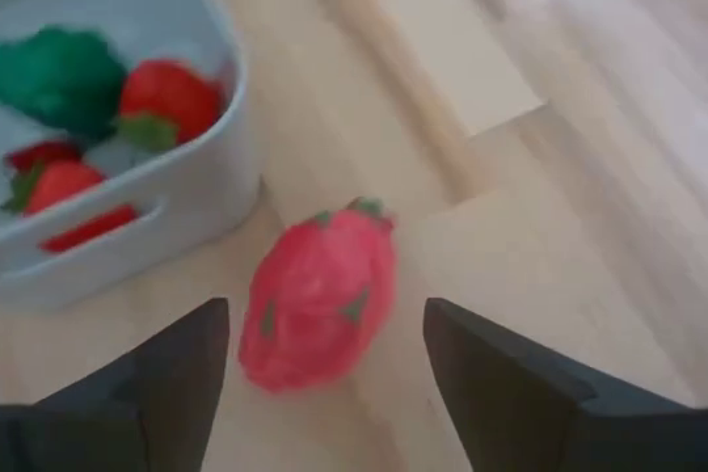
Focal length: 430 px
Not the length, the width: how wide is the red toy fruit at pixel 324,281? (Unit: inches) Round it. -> Just about 2 inches.
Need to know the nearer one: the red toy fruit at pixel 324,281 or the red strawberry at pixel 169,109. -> Going with the red toy fruit.
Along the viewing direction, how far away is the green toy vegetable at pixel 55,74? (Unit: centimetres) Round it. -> It's roughly 17 centimetres from the lens.
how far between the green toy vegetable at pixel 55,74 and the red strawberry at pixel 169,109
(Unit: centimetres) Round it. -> Roughly 5 centimetres.
